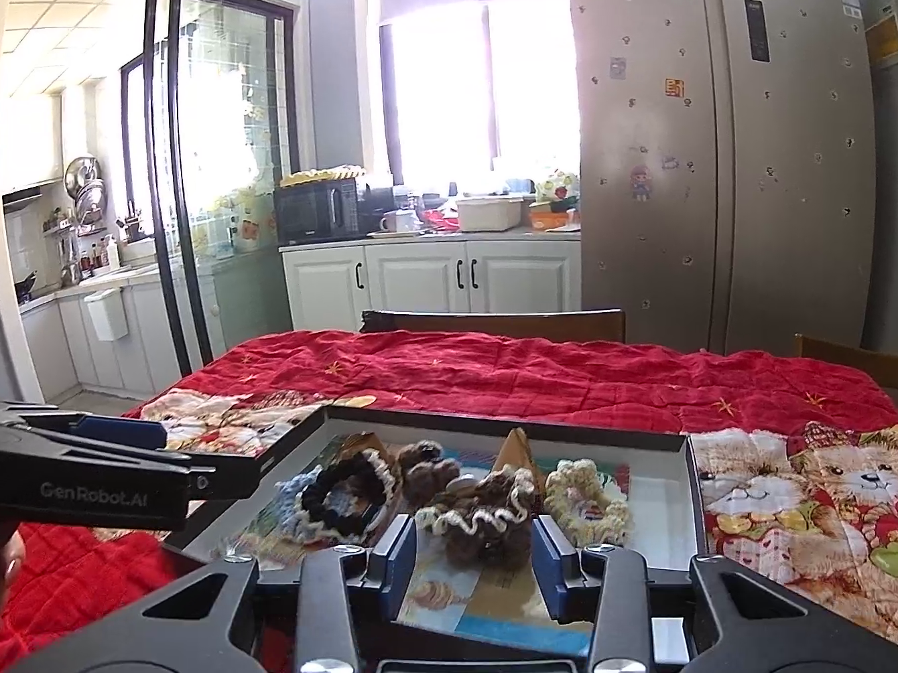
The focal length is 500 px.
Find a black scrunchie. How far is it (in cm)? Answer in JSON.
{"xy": [353, 468], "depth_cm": 35.0}
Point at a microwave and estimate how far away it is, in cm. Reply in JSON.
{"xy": [319, 211], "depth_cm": 199.0}
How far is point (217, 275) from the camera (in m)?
1.931
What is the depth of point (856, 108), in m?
0.912
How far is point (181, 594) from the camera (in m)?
0.069
